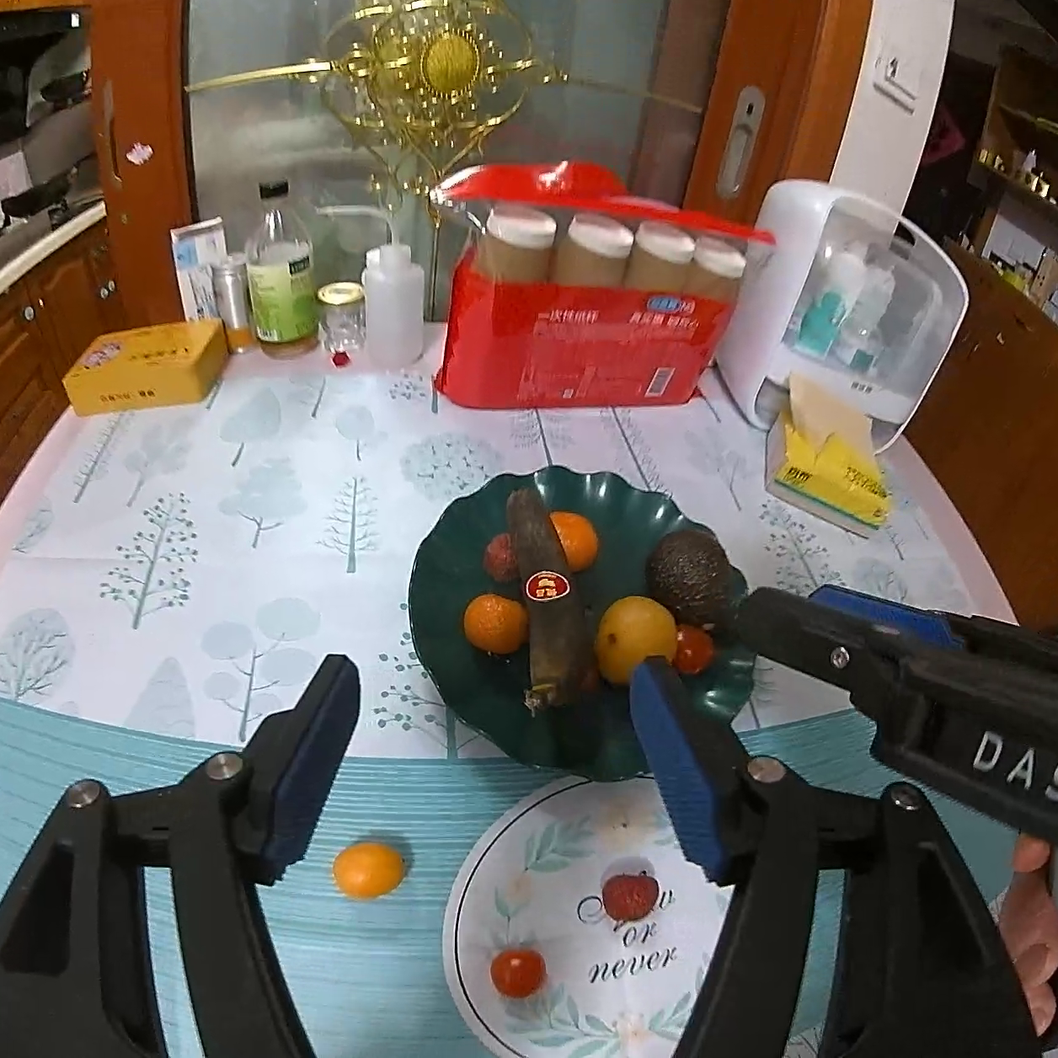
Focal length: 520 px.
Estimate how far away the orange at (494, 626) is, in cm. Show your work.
Physical size: about 3.3 cm
Edge pixels: (487, 650), (504, 597)
Size in pixels = sqrt((504 - 487)^2 + (650 - 597)^2) = 56 px
Distance from the camera = focal length * physical size / size in pixels = 520 * 3.3 / 56 = 30.6 cm
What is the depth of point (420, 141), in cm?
45.1
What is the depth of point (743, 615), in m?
0.133
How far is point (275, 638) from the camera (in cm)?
31.5
